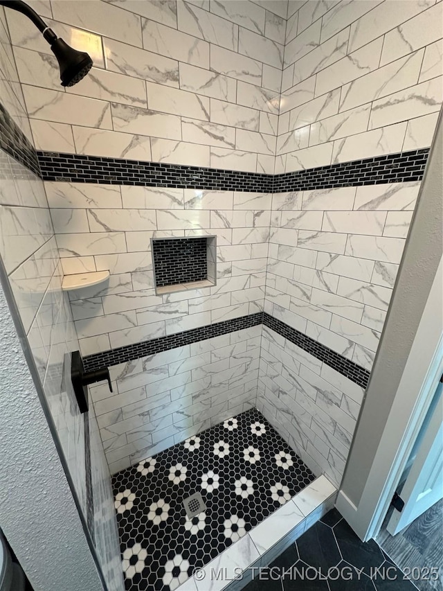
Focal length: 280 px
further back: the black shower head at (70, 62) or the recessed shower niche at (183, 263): the recessed shower niche
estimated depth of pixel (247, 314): 1.67 m
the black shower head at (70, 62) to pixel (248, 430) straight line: 1.90 m
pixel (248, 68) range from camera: 1.25 m
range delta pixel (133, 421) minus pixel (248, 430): -0.33 m
